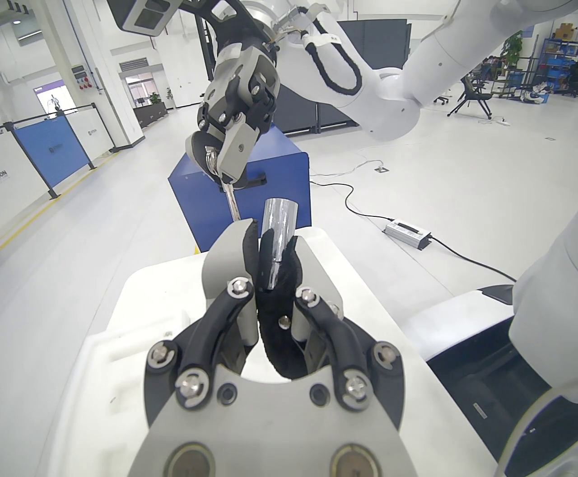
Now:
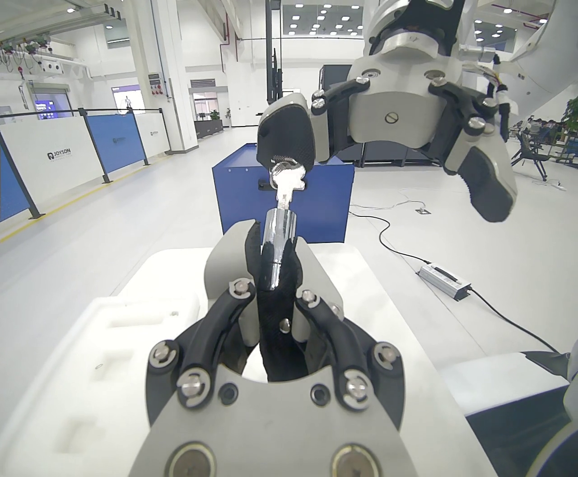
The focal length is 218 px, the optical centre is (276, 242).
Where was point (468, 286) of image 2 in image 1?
[429, 235]
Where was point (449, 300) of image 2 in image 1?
[414, 251]
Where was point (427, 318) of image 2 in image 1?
[397, 271]
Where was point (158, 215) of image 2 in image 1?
[120, 223]
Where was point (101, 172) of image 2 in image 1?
[46, 187]
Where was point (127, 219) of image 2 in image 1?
[88, 234]
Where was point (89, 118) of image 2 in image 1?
[17, 132]
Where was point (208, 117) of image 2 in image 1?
[148, 102]
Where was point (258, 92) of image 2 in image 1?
[197, 65]
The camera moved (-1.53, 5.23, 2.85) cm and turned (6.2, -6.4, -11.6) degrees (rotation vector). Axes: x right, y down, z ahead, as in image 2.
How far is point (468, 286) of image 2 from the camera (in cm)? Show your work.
Match in image 1: (429, 235)
Lens distortion: too large to triangulate
Depth ≈ 122.3 cm
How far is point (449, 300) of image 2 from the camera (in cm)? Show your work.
Match in image 1: (414, 251)
Lens distortion: too large to triangulate
Depth ≈ 122.4 cm
